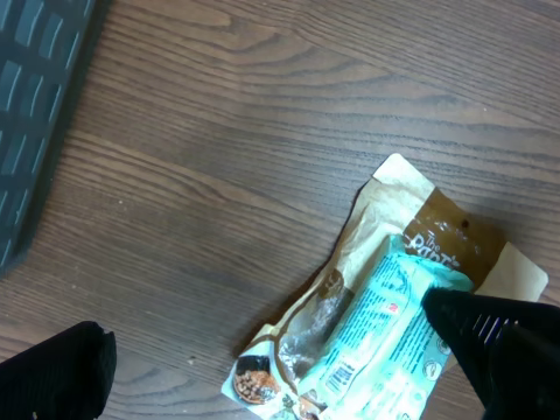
If the gripper moves 0.3 m in the direction it points, is it still short of the barcode near (x=338, y=380), or not? Yes or no?
no

Depth reading at the teal packet near (x=372, y=377)? Roughly is fine.
0.26 m

What lateral offset do the fingertips have to make up to be aligned with the barcode near (x=338, y=380)? Roughly is fine.
0.03 m to the right

Please report the left/right offset of the teal packet near (x=372, y=377) from the gripper. Roughly is fine.
0.06 m to the right

